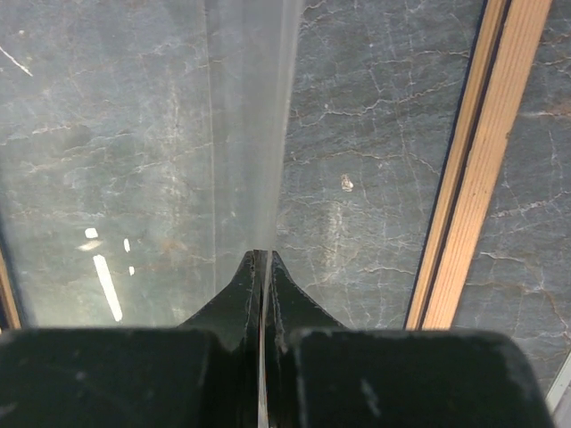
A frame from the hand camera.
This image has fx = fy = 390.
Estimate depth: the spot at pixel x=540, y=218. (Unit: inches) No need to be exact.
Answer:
about 8 in
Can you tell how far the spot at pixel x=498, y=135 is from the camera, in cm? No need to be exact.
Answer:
about 20 cm
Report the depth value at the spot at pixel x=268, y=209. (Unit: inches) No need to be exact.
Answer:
about 9 in
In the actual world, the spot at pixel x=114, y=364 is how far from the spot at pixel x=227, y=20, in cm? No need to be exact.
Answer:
about 20 cm
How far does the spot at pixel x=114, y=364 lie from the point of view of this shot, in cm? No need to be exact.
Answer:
about 3 cm
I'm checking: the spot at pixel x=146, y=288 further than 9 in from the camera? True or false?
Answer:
true
